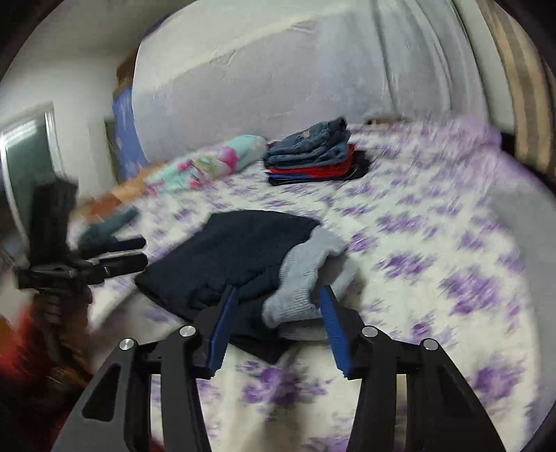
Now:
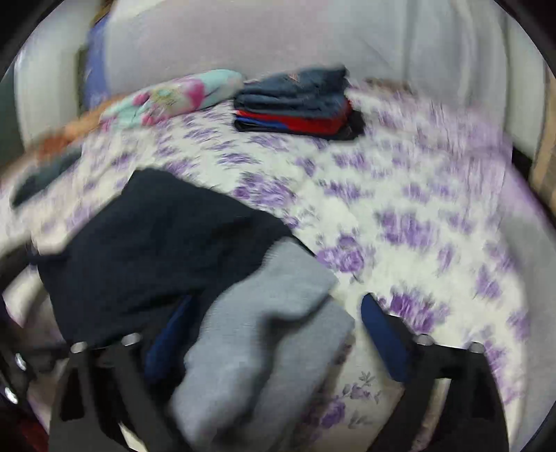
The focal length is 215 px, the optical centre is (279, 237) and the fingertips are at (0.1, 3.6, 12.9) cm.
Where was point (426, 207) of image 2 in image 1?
[418, 206]
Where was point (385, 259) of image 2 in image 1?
[384, 241]
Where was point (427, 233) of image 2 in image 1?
[417, 222]
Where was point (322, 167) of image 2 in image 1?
[339, 199]
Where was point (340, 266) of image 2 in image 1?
[354, 249]
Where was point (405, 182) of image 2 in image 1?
[402, 194]
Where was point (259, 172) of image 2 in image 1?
[296, 210]
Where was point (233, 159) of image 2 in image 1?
[275, 204]
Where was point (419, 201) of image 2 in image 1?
[413, 204]
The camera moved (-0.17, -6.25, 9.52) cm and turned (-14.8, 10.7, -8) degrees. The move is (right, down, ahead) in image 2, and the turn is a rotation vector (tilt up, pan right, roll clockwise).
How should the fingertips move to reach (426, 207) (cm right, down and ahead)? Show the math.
In image 1: (418, 206)
Lens distortion: large, but it mostly cancels out here
With the camera's turn undone = (418, 206) rotated by (14.8, -10.7, 8) degrees = (379, 169)
Disparity in x = 379 − 426 = -47 px
Pixels from centre = 379 − 279 = 100 px
Depth = (focal length × move right − pixels from centre × move ahead) / disparity = (215 × (-0.17) − 100 × 9.52) / (-47) = (-36.55 − 952) / (-47) = -988.55 / (-47) = 21.0 cm
Right of the camera ≈ 17.6 cm
Down from the camera ≈ -3.6 cm
From the fingertips = (right, down, depth) − fingertips = (17.6, -3.6, 21.0) − (0.1, 3.6, 12.9) = (17.5, -7.2, 8.1) cm
Would the fingertips close on that exact spot? no
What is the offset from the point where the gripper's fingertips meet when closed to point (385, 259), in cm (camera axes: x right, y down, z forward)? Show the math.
In image 1: (384, 241)
Lens distortion: small
With the camera's turn undone = (384, 241) rotated by (14.8, -10.7, 8) degrees = (342, 198)
Disparity in y = 198 − 259 = -61 px
Pixels from centre = 198 − 237 = -39 px
Depth = (focal length × move down − pixels from centre × move ahead) / disparity = (215 × (-6.25) − (-39) × 9.52) / (-61) = (-1343.75 − (-371.28)) / (-61) = -972.47 / (-61) = 15.9 cm
Right of the camera ≈ 8.7 cm
Down from the camera ≈ 1.8 cm
From the fingertips = (right, down, depth) − fingertips = (8.7, 1.8, 15.9) − (0.1, 3.6, 12.9) = (8.6, -1.8, 3.0) cm
Would the fingertips close on that exact spot? no
